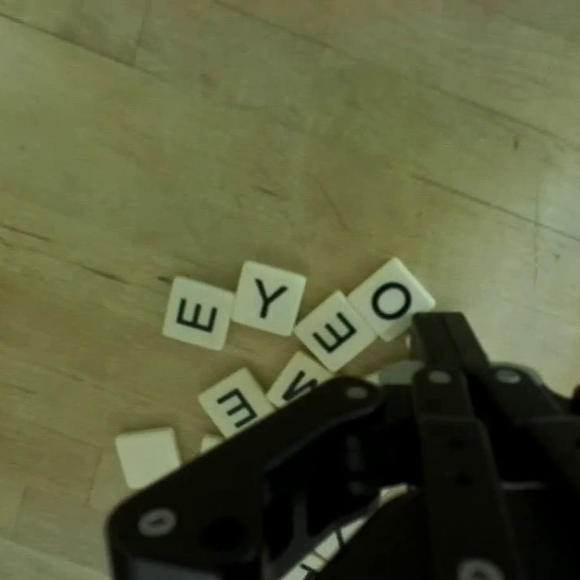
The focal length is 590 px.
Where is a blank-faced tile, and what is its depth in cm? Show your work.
Location: (148, 457)
Endpoints: (119, 464), (178, 449)
Size in pixels = √((178 − 119)² + (464 − 449)²) = 61 px
Actual size ≈ 2.0 cm
Distance = focal length × actual size / size in pixels = 590 × 2.0 / 61 = 19.3 cm
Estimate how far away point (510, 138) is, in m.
0.162
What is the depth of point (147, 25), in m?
0.160
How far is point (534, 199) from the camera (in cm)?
16.5
